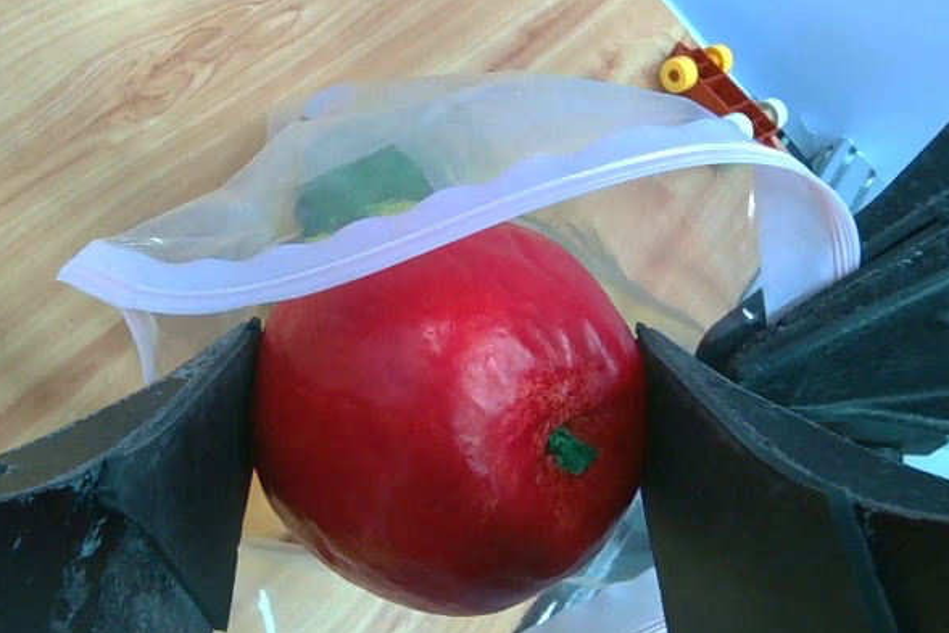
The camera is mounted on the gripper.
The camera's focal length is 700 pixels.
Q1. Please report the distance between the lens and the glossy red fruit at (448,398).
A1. 106 millimetres

